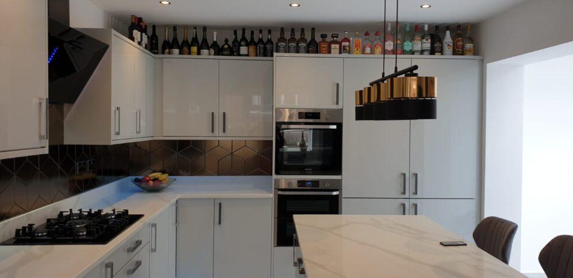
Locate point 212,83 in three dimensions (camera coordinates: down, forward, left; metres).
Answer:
(-0.51, 4.22, 0.69)

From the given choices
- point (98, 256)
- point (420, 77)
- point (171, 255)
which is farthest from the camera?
point (171, 255)

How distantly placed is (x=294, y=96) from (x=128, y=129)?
1.44m

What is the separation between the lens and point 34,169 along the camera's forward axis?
2.71 m

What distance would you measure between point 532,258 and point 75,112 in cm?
437

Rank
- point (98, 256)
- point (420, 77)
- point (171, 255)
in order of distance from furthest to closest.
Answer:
point (171, 255) > point (98, 256) > point (420, 77)

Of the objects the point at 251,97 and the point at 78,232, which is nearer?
the point at 78,232

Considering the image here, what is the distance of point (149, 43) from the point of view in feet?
13.9

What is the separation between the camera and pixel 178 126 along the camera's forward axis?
422cm

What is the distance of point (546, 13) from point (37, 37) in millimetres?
3135

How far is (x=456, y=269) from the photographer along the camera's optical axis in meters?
1.90

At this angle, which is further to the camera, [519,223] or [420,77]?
[519,223]

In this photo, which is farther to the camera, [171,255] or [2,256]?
[171,255]

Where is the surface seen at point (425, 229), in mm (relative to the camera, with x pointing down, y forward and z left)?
(531, 2643, -813)

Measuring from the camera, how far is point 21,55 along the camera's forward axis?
1.95 metres

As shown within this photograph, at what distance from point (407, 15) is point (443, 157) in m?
1.29

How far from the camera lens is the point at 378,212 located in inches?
160

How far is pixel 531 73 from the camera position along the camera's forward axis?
4550 mm

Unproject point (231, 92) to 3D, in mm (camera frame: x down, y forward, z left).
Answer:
(-434, 4237, 514)

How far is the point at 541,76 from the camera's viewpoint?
4526mm

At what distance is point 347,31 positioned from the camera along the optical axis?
4433 mm

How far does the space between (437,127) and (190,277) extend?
8.50 ft

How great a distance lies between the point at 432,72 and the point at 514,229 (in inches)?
75.7
